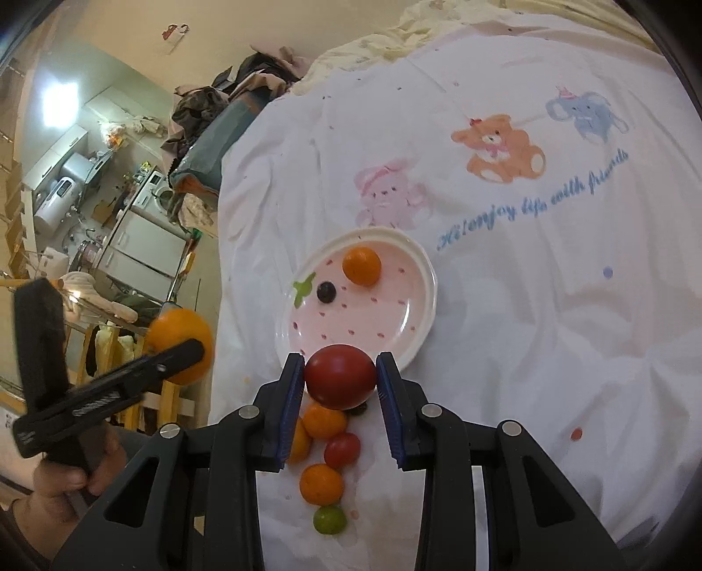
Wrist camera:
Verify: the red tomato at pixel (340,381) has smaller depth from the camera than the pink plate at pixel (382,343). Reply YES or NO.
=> YES
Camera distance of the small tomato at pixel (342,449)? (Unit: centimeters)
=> 21.8 centimeters
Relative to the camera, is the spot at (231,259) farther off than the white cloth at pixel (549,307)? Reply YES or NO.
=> YES
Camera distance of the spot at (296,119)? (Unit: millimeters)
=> 614 millimeters
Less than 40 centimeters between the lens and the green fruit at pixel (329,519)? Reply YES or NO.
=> YES
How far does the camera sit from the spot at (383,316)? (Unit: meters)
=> 0.285 meters
